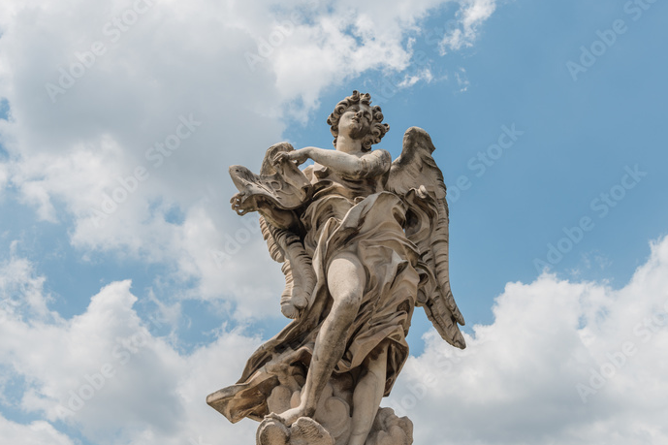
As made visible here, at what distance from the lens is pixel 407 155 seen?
856 centimetres

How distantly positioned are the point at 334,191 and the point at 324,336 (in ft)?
5.23

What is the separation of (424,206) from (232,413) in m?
2.76

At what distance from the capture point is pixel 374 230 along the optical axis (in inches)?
306

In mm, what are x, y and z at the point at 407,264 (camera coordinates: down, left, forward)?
(391, -692, 7706)

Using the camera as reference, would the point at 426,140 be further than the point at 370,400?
Yes

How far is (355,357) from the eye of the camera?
734 cm

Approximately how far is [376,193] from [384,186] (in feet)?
1.21

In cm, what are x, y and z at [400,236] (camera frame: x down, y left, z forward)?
(13, -64, 783)

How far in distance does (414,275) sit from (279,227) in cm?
147

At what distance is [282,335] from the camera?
755cm

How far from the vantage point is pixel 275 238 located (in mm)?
8265

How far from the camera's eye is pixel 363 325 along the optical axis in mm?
7402

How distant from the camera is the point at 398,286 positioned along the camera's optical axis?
762 centimetres

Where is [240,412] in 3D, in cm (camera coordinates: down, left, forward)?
(176, 86, 768)

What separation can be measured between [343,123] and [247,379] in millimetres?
2821

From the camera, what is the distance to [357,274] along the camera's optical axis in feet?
24.3

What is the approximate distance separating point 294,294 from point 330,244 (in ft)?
1.91

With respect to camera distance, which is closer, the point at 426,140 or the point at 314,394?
the point at 314,394

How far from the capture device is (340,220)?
26.0 ft

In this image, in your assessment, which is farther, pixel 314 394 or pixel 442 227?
pixel 442 227
